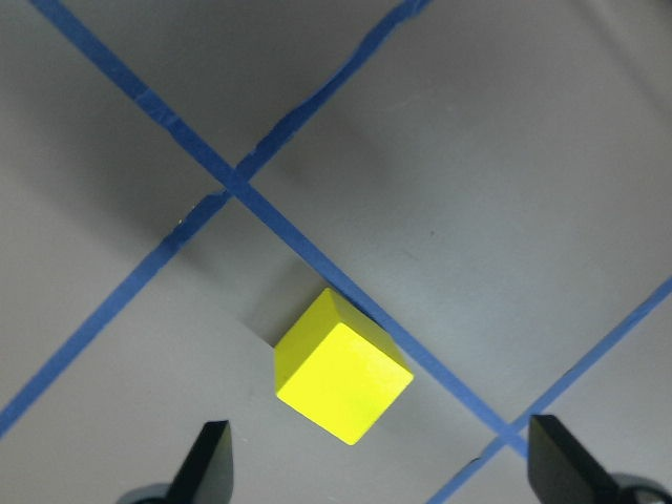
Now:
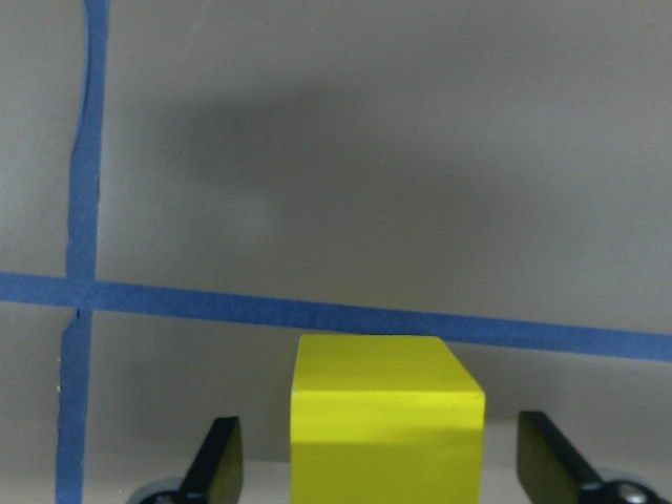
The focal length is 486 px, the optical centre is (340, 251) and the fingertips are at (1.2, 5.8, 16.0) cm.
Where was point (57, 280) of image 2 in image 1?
[228, 167]
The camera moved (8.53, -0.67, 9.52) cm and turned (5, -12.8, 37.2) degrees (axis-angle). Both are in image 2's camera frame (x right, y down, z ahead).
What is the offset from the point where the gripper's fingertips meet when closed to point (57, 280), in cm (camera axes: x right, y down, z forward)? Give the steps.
In image 1: (228, 167)
Lens distortion: small
Corrected for the turn = (228, 167) rotated by (-5, 12.8, -37.2) degrees = (318, 257)
Parallax in x = 318 - 57 = 261 px
Pixels from centre = 318 - 340 = -22 px
Depth = (focal length × move right - pixels from centre × move ahead) / parallax = (486 × 8.53 - (-22) × 9.52) / 261 = (4145.58 - (-209.44)) / 261 = 4355.02 / 261 = 16.7 cm
Right of the camera = (x - centre x) × depth / focal length = (57 - 340) × 16.7 / 486 = -9.7 cm
Down from the camera = (y - centre y) × depth / focal length = (280 - 251) × 16.7 / 486 = 1.0 cm
Offset = (right, down, depth) - fingertips = (-9.7, 1.0, 16.7) - (1.2, 5.8, 16.0) = (-10.9, -4.8, 0.7) cm
Would closing now pinch that exact spot? no
